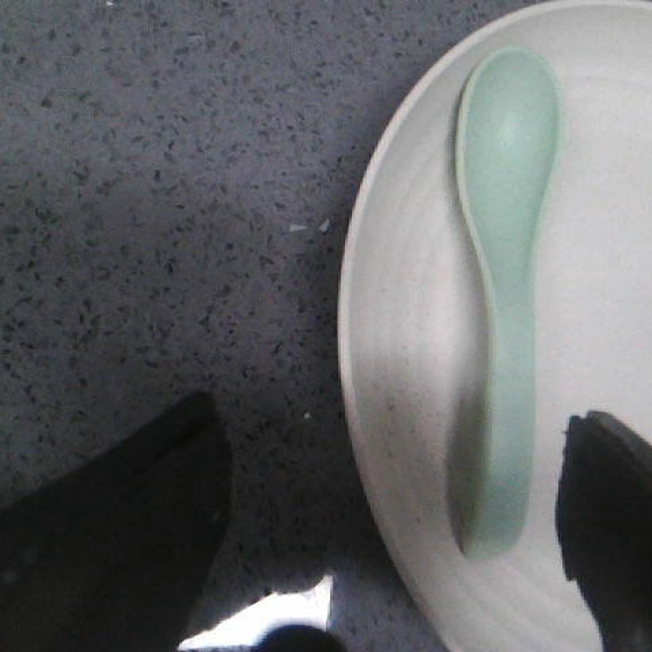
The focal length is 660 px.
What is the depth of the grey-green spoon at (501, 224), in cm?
19.0
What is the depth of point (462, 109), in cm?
19.7
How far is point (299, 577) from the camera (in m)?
0.171
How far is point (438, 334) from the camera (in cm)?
20.0
